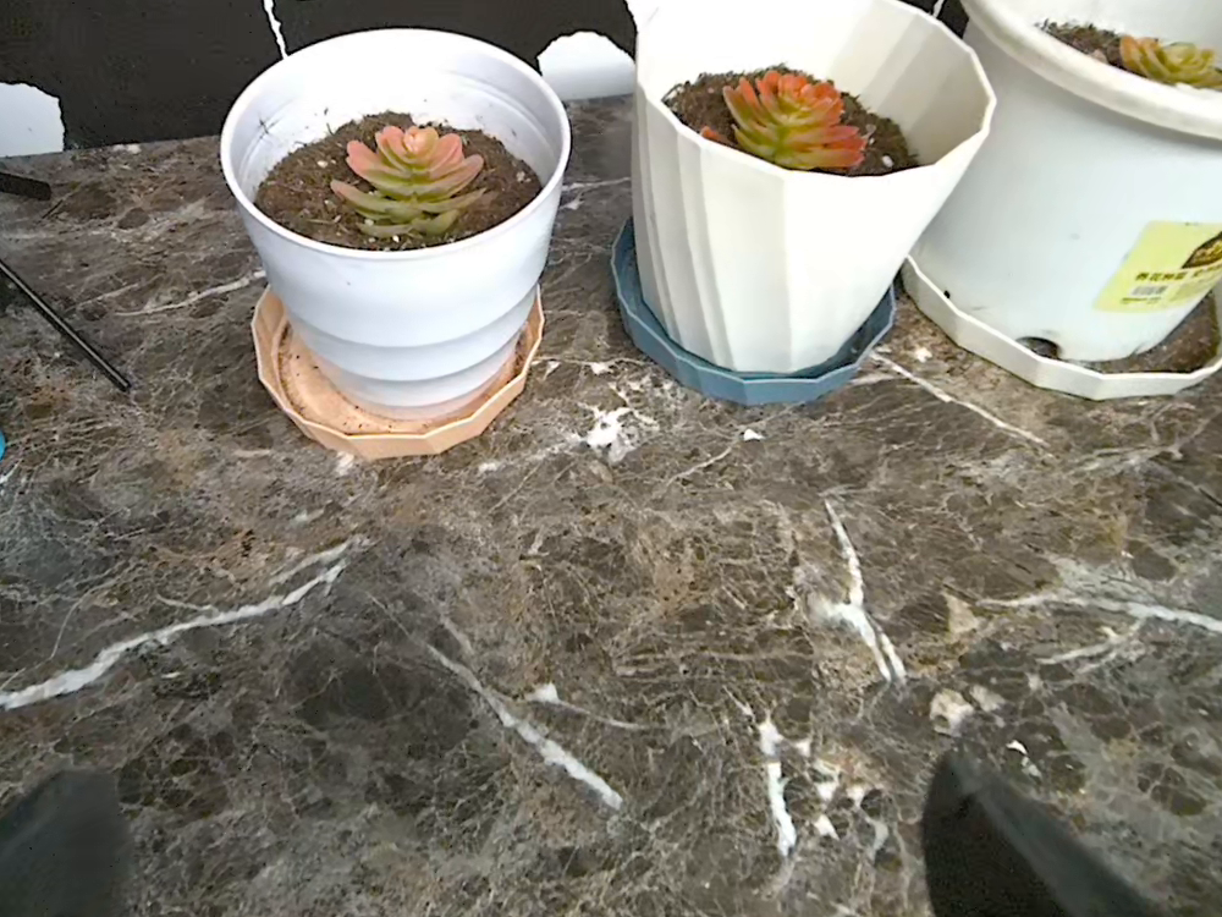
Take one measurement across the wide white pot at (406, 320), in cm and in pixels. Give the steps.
True size ≈ 14.6 cm
Opposite edges: (337, 388), (423, 31)
Apparent size = √((423 - 337)² + (388 - 31)²) = 367 px
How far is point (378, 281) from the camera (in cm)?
27.9
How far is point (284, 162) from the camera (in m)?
0.34
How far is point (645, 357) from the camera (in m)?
0.40
